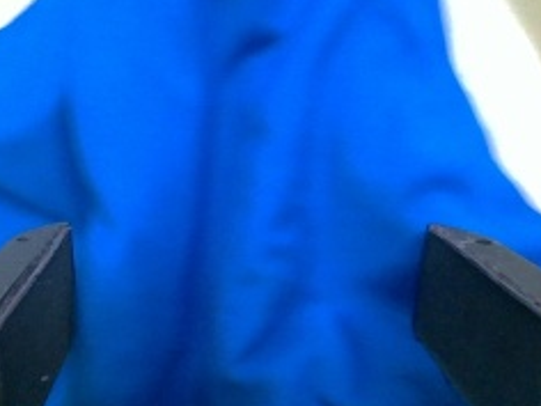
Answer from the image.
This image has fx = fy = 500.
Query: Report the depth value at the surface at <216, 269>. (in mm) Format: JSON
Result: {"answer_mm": 90}
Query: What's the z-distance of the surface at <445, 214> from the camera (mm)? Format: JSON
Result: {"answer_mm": 99}
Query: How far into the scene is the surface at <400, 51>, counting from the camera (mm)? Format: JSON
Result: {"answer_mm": 101}
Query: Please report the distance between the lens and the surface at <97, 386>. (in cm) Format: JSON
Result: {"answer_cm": 8.4}
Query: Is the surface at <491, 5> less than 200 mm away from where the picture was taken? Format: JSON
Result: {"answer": true}
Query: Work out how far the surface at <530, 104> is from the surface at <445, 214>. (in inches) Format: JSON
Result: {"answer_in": 2.1}
